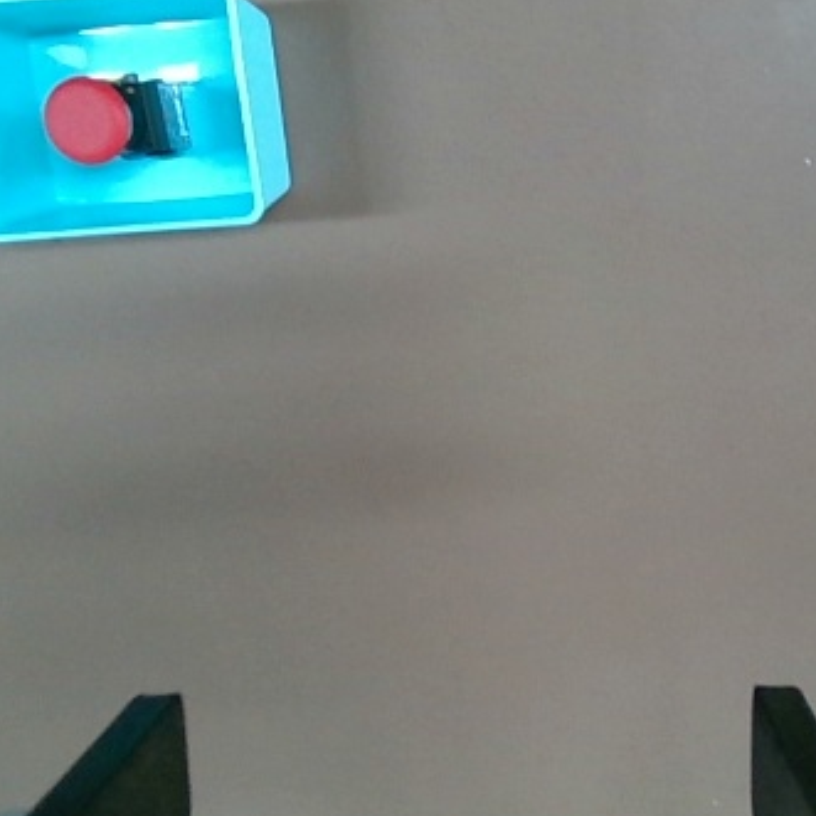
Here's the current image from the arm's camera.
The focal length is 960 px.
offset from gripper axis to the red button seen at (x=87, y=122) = Left 18.8 centimetres; up 14.0 centimetres
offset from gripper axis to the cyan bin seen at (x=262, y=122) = Left 12.0 centimetres; up 14.5 centimetres
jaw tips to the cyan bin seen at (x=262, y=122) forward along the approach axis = 30.2 centimetres
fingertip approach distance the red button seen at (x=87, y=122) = 26.9 centimetres
